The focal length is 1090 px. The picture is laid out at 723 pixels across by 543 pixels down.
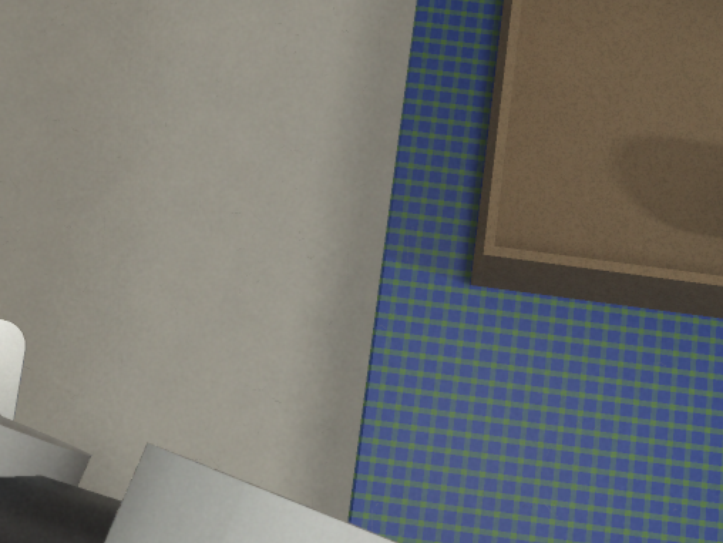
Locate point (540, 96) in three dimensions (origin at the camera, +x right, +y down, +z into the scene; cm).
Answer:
(10.9, -10.7, 66.8)

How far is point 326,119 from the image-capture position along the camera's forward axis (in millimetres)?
1645

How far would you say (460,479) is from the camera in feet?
2.033

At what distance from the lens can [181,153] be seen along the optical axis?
1.635 meters

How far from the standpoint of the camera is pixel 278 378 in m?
1.558

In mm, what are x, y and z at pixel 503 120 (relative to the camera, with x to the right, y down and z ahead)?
(76, -81, 588)

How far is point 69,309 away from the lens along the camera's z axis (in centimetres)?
158.2

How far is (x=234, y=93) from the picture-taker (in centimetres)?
165.6

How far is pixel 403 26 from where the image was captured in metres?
1.678

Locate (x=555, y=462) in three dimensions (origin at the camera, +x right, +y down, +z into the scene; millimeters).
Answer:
(110, 108, 621)

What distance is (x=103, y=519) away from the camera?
0.814ft

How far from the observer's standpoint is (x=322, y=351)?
156.6 cm
